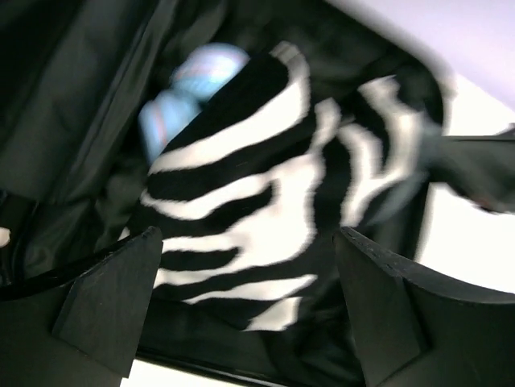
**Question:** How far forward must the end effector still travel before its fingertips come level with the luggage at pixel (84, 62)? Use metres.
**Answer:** 0.197m

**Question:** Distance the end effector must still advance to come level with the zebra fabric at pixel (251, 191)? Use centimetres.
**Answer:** 12.9cm

